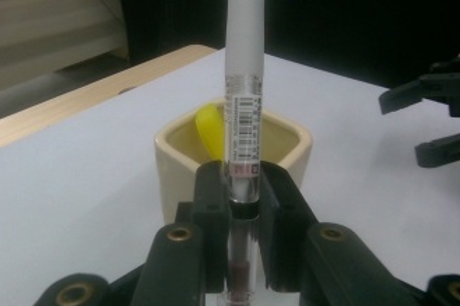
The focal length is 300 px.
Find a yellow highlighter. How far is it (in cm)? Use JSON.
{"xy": [209, 115], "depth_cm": 19.4}
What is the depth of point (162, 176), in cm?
19.4
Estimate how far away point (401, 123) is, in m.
0.409
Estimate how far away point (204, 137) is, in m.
0.198
